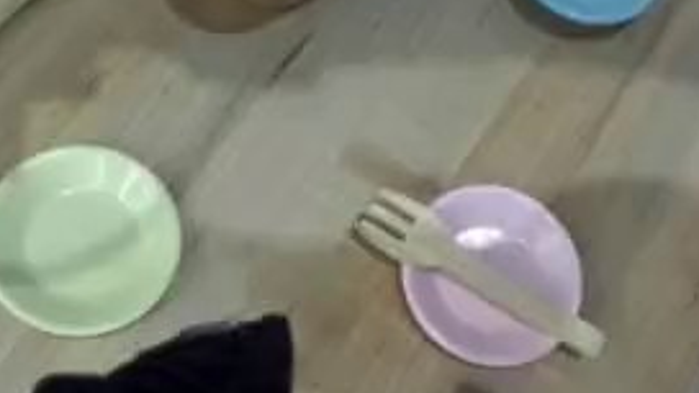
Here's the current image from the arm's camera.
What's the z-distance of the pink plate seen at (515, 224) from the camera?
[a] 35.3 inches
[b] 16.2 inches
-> [b] 16.2 inches
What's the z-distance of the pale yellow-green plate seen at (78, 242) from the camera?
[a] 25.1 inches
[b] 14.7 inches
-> [b] 14.7 inches
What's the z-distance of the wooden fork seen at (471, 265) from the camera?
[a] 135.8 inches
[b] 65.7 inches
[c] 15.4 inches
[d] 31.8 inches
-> [c] 15.4 inches
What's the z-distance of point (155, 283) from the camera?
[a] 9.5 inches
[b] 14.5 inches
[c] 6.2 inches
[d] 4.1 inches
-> [b] 14.5 inches
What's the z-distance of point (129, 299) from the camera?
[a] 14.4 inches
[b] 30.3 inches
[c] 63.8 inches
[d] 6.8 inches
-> [a] 14.4 inches
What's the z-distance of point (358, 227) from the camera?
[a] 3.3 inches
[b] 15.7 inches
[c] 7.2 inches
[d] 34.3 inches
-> [b] 15.7 inches
